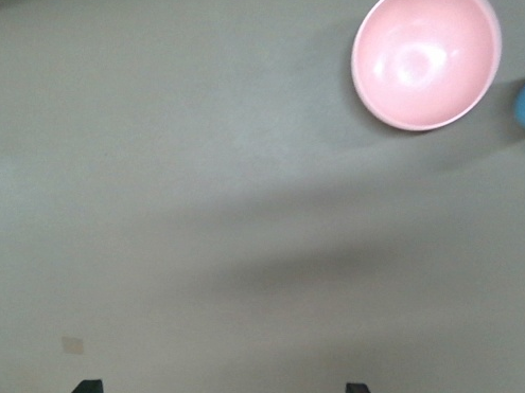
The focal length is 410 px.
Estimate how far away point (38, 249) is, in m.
0.53
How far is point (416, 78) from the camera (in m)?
0.43
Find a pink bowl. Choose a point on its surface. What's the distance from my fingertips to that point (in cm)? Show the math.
Where the fingertips would meet: pixel (228, 391), depth ~ 16.4 cm
Pink bowl: pixel (427, 45), depth ~ 42.3 cm
Ahead = object depth - fingertip depth = 42.3 - 16.4 = 25.9 cm
Right of the fingertips ~ 19.0 cm
Down from the fingertips ~ -26.5 cm
Distance = sqrt(ahead**2 + right**2 + down**2) = sqrt(25.9**2 + 19.0**2 + (-26.5)**2) = 41.6 cm
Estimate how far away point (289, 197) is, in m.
0.48
